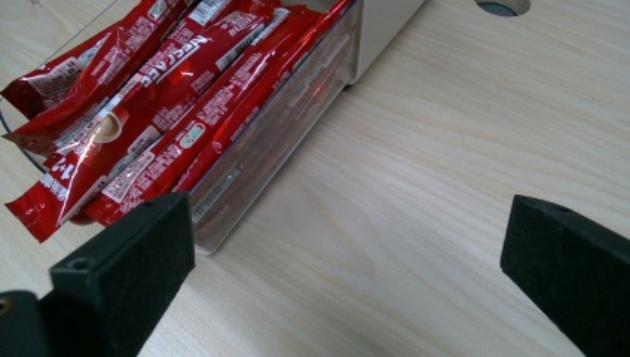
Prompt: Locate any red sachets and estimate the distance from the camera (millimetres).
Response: (149,95), 146 mm

